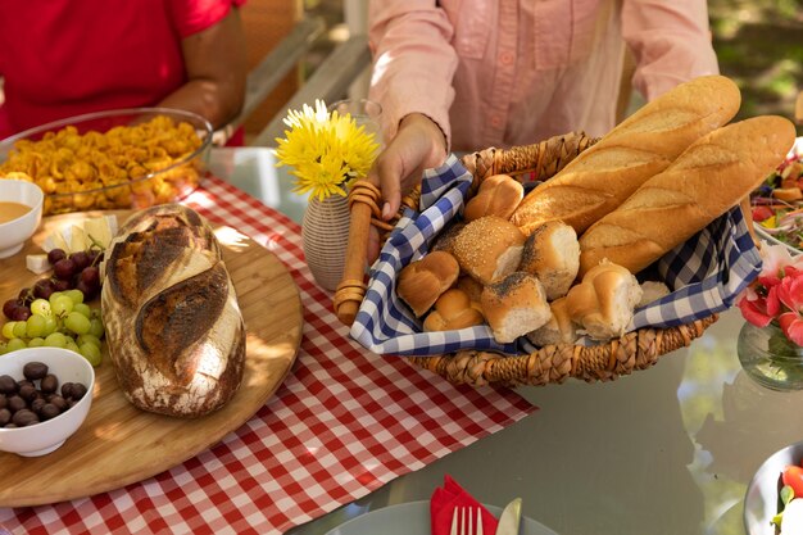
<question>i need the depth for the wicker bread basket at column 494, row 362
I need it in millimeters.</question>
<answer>1337 millimeters</answer>
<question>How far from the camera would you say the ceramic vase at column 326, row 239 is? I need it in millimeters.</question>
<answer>1594 millimeters</answer>
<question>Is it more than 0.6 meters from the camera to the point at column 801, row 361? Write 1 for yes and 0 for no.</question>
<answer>1</answer>
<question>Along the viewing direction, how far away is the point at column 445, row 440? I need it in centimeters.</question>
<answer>142.6 centimeters</answer>
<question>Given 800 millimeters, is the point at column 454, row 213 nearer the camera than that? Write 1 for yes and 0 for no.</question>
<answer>0</answer>
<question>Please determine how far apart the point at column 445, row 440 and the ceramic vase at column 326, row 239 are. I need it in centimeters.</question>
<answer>30.4 centimeters</answer>
